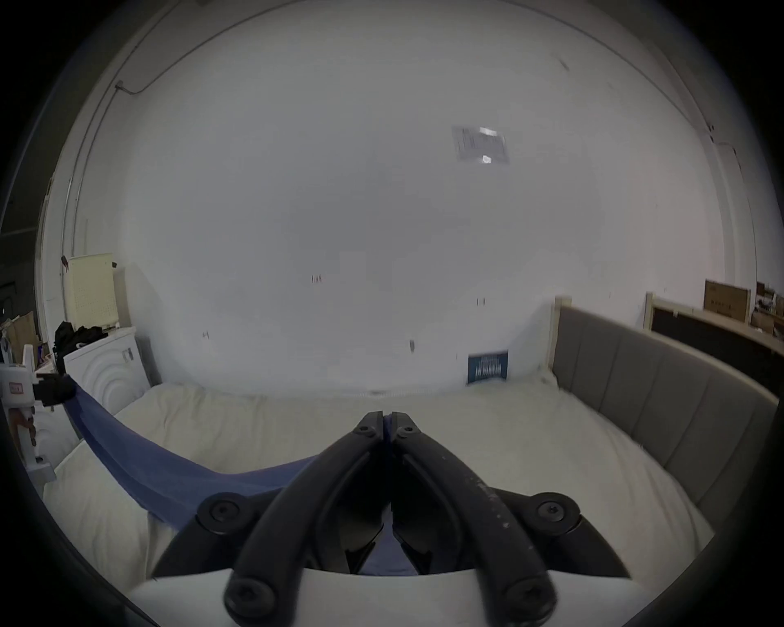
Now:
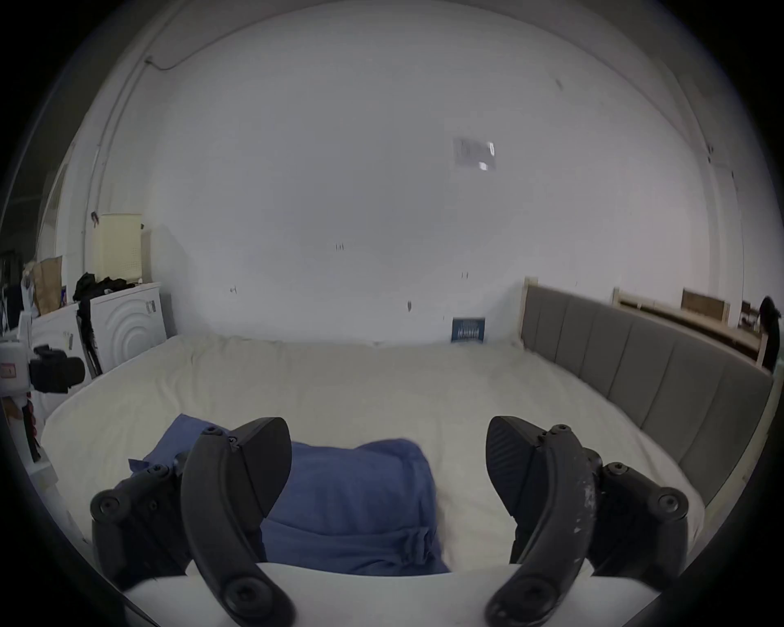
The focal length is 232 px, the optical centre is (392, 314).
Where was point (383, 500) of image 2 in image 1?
out of view
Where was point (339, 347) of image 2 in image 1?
[329, 405]
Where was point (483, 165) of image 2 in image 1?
[487, 159]
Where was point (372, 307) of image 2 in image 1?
[366, 351]
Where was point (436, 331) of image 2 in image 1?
[448, 372]
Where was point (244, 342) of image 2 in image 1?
[222, 398]
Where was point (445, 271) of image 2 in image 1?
[455, 298]
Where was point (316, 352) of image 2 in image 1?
[299, 415]
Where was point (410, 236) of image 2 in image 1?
[407, 257]
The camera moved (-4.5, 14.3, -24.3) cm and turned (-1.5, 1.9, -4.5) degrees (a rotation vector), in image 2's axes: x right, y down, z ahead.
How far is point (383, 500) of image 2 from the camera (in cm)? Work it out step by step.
Match in image 1: out of view, so can't triangulate
Estimated depth: about 31.1 cm
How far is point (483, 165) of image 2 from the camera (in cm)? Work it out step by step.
Match in image 1: (487, 159)
Lens distortion: too large to triangulate
Estimated depth: about 96.2 cm
